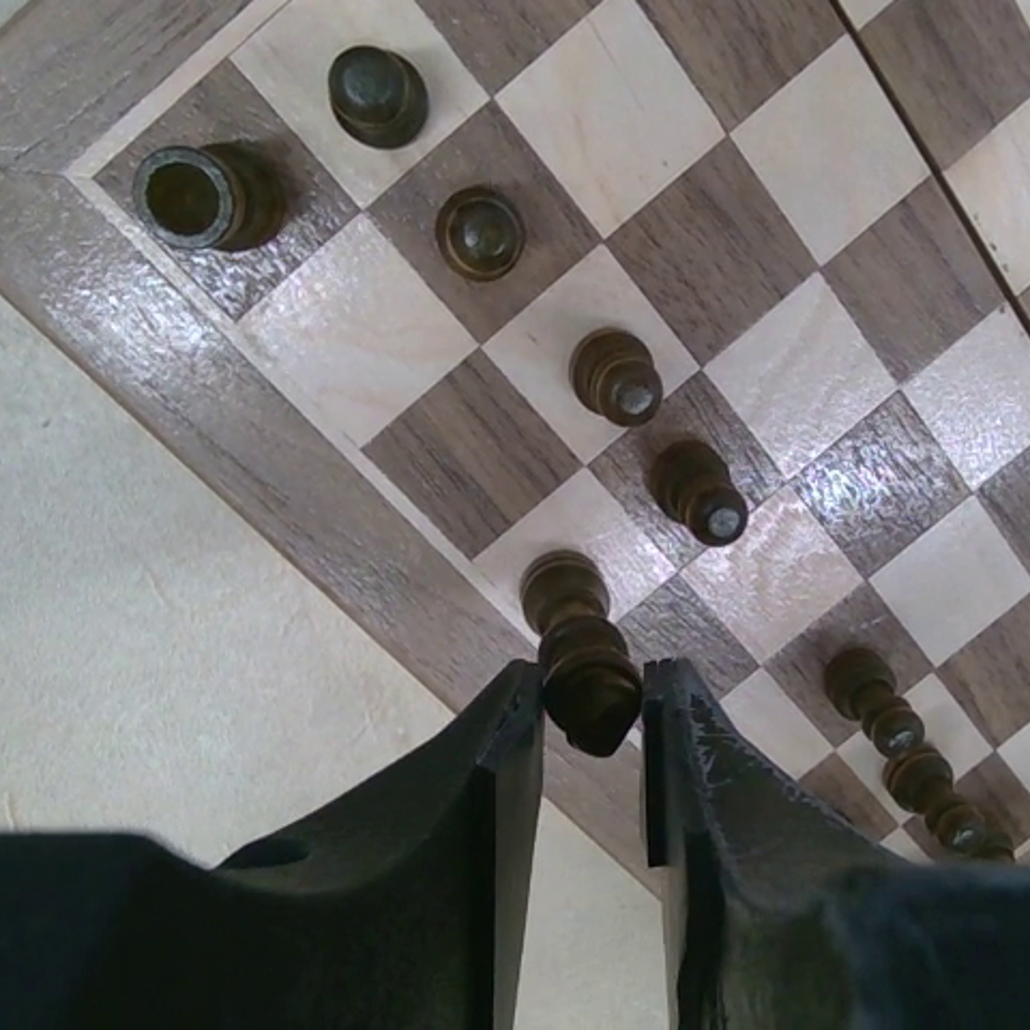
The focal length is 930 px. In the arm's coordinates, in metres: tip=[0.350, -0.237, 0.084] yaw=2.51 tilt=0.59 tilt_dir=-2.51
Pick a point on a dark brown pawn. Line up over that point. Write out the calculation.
Dark brown pawn: at (696, 492)
Where the gripper would land: (607, 679)
Gap right in the picture: about 0.020 m
Gap up in the picture: about 0.025 m
Picture right, in the arm's axes = (cos(yaw), sin(yaw)) = (cos(2.51), sin(2.51)) = (-0.807, 0.590)
Picture up, in the arm's axes = (-sin(yaw), cos(yaw)) = (-0.590, -0.807)
Move = gap right * picture right + gap up * picture up = 0.020 * (-0.807, 0.590) + 0.025 * (-0.590, -0.807) = (-0.031, -0.008) m
New position = tip + move = (0.350, -0.237) + (-0.031, -0.008) = (0.319, -0.245) m
Length of the move = sqrt((-0.031)^2 + (-0.008)^2) = 0.032 m
Already lined up (within 0.02 m)? 0.032 >= 0.02, so no
